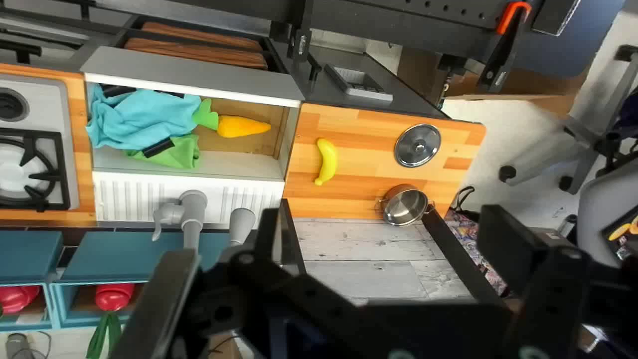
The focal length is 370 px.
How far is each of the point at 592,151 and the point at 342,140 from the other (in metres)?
1.451

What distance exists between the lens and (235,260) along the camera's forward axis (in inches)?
4.41

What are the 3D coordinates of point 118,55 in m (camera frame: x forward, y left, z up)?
(0.633, 0.345, 0.215)

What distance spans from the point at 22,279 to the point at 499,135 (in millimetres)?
1621

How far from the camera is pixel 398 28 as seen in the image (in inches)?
17.91

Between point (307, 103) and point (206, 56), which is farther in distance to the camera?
point (206, 56)

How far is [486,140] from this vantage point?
1.566m

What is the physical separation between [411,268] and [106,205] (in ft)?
1.856

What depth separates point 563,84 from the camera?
1.070m

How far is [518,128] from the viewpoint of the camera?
156.9cm

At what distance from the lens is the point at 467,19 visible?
0.461m

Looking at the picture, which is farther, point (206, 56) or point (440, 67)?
point (206, 56)

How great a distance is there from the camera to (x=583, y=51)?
534 mm

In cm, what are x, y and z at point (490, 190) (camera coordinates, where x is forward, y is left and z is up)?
(173.7, -81.5, -5.3)

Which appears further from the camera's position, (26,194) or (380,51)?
(380,51)

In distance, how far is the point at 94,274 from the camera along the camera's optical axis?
555 millimetres

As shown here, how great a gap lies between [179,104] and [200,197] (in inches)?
6.49

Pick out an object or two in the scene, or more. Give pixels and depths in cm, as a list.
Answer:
- sink (193,211): 63.0 cm
